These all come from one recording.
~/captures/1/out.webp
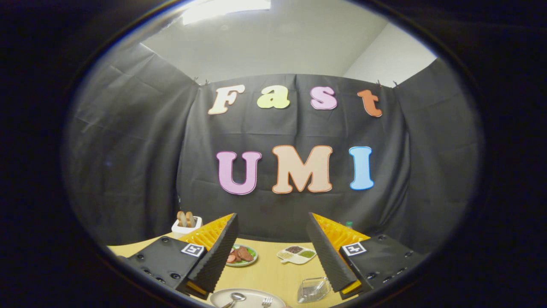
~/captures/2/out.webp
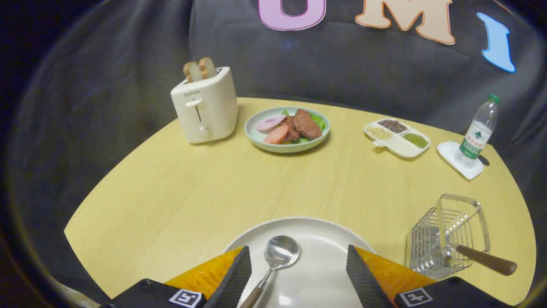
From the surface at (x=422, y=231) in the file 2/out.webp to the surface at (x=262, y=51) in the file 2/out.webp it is 76 centimetres.
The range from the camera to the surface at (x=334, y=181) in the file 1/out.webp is 72 centimetres.
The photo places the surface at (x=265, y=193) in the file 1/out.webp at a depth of 76 centimetres.
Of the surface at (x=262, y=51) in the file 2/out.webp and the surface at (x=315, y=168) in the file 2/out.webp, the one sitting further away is the surface at (x=262, y=51) in the file 2/out.webp.
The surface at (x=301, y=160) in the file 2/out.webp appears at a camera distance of 40 centimetres.
